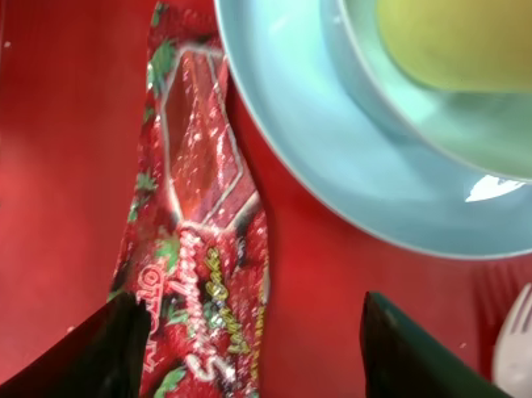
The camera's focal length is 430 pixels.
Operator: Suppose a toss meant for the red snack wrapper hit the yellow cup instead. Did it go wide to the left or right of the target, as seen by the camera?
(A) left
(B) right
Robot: (B) right
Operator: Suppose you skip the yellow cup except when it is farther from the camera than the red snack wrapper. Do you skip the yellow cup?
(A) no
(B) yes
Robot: (B) yes
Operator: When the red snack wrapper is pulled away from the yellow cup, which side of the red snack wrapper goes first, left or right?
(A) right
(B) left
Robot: (B) left
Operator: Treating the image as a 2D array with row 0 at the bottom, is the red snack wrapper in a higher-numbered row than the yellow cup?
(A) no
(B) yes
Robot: (A) no
